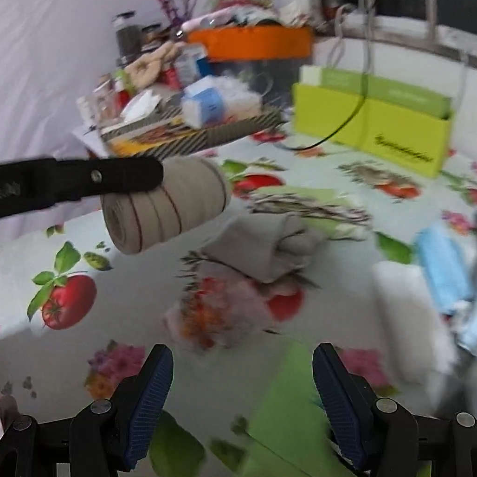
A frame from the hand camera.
gripper aperture needed for the grey cloth, in cm?
About 7.3 centimeters.

I'd like the distance from the camera to the blue face mask at pixel 441,258. Give it in cm.
Its depth is about 20.2 centimeters.

How distant is the grey cloth at pixel 263,246 from the blue face mask at pixel 441,258, in cm?
I'd say 15.6 centimeters.

Camera-to-grey cloth range, in cm?
The camera is 21.6 centimeters from the grey cloth.

